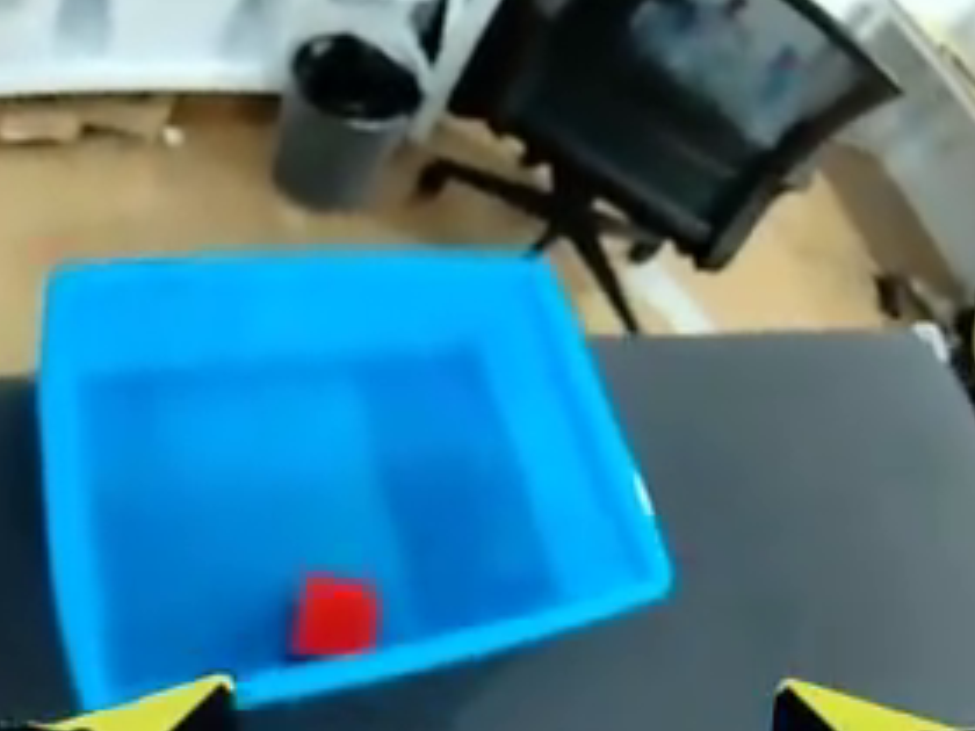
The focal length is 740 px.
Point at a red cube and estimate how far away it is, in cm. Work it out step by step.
Location: (339, 617)
Opposite edges: (294, 616), (381, 616)
Apparent size = 381 − 294 = 87 px
Real size ≈ 3.4 cm
Depth = focal length × real size ÷ apparent size = 740 × 3.4 ÷ 87 = 28.9 cm
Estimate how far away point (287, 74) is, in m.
1.138
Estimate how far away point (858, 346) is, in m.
0.596
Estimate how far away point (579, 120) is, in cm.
109.7
